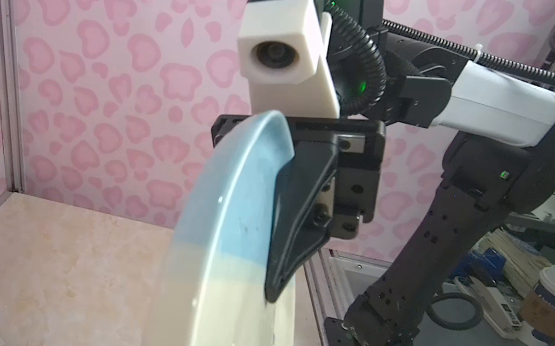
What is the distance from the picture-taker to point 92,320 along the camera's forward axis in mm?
542

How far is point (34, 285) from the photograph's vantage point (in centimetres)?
54.8

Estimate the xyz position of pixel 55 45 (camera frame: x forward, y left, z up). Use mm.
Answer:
(663, 459, 255)

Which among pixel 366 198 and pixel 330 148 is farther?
pixel 366 198

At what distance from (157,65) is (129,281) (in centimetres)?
41.5

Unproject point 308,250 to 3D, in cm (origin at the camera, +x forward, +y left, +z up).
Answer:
(22.1, -1.5, -4.2)

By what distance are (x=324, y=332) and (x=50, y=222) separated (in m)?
0.596

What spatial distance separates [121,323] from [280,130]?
0.534 m

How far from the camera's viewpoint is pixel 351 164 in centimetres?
23.2

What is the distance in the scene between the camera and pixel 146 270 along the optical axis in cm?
67.8

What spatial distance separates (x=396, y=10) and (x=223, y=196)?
74.1 cm

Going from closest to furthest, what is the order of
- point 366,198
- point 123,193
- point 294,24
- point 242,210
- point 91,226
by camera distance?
point 242,210, point 294,24, point 366,198, point 91,226, point 123,193

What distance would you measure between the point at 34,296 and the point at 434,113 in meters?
0.620

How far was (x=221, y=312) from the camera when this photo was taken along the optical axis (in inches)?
4.28

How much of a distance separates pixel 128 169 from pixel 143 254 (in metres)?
0.208

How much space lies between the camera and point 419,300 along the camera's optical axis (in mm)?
554

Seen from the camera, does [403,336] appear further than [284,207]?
Yes

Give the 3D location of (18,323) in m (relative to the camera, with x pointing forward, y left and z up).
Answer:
(0.485, 0.408, -0.229)

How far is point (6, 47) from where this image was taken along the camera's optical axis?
24.63 inches

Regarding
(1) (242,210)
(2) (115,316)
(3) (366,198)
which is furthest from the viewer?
(2) (115,316)

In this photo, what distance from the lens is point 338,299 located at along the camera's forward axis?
80.7 cm

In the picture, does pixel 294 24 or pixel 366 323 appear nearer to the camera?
pixel 294 24

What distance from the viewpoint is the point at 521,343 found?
882 mm
